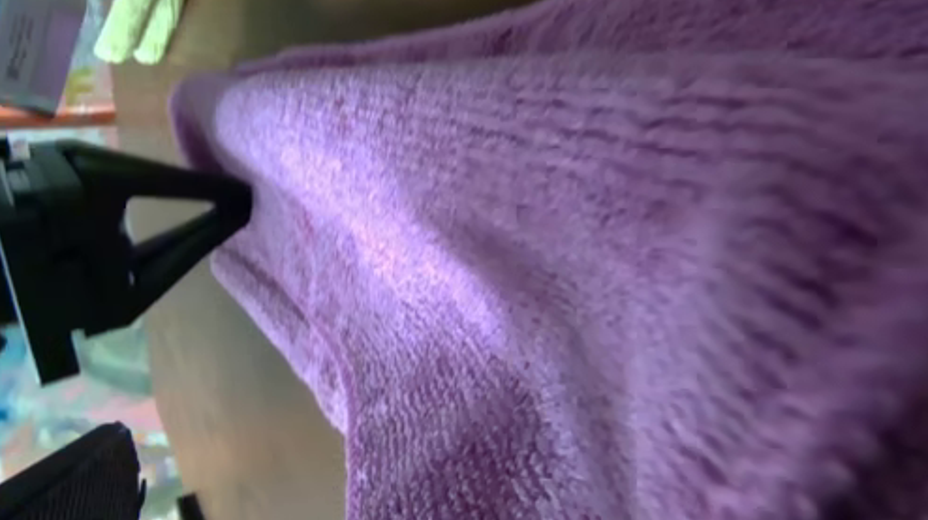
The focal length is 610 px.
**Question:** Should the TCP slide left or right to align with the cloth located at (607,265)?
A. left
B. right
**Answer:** B.

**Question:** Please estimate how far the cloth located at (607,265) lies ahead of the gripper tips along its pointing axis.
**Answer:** 1.1 centimetres

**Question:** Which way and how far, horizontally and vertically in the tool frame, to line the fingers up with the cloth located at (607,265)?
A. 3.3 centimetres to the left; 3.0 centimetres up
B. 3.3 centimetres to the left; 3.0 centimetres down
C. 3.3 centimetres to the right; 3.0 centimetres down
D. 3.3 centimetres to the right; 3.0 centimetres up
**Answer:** D.

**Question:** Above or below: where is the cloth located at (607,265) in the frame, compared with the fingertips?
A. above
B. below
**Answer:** A.

